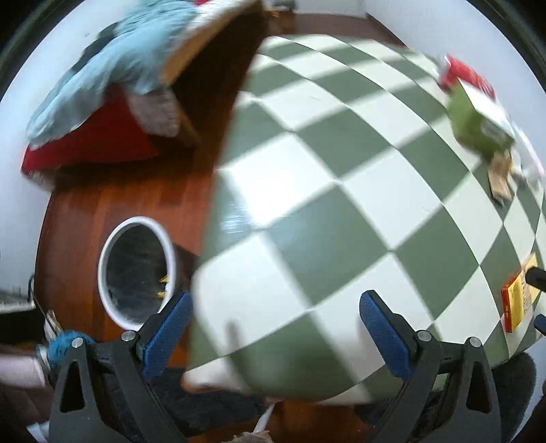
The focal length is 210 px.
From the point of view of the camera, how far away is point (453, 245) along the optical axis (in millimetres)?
138

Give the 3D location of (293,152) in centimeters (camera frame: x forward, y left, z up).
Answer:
(18.8, -1.8, 7.5)

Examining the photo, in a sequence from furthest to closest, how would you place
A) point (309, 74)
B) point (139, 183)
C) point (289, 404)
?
1. point (139, 183)
2. point (289, 404)
3. point (309, 74)

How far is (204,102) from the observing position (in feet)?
2.86

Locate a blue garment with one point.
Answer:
[65, 341]

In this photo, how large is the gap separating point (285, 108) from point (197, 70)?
1339mm

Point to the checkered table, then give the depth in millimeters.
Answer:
[341,204], 166 millimeters

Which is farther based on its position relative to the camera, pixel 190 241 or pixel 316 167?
pixel 190 241

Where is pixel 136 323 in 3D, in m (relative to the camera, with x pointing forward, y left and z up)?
(0.337, 0.289, -0.194)

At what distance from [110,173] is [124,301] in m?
0.86

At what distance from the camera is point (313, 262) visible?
156mm

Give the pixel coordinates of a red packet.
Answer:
[468, 75]

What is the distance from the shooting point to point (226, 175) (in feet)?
0.63

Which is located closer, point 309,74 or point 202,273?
point 202,273

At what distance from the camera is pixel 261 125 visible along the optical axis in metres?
0.20

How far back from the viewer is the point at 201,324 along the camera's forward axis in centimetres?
15.3

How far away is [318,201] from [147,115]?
630mm

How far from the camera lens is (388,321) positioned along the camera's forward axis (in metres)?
0.08

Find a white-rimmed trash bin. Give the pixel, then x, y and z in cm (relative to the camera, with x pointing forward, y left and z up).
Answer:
(137, 269), at (48.2, 38.2, -10.7)

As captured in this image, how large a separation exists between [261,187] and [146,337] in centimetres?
14.7

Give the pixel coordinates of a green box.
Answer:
(478, 119)

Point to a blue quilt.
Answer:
(116, 65)

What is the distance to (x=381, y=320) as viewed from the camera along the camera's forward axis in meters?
0.08
